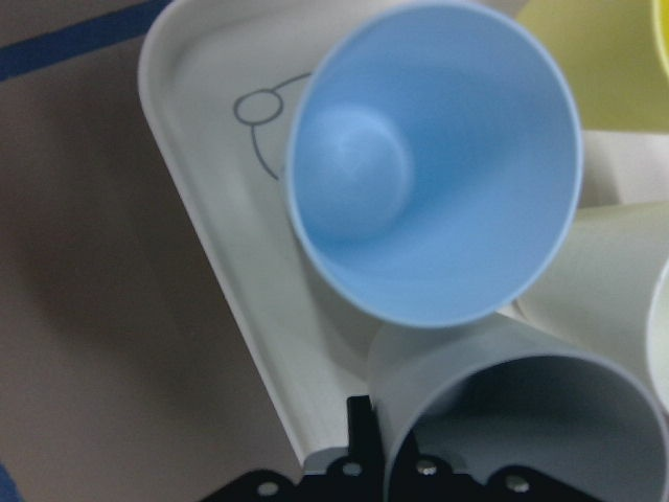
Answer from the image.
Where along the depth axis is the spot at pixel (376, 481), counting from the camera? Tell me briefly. I'd say 10.9 cm.
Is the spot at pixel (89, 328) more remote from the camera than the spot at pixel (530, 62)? Yes
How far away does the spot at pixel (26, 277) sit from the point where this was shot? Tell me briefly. Maybe 16.8 cm.
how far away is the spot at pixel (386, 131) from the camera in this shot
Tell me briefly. I'd say 17.7 cm.
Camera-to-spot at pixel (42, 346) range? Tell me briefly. I'd say 17.2 cm.
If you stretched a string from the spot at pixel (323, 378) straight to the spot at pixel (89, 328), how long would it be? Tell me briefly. About 9.1 cm, straight-line.
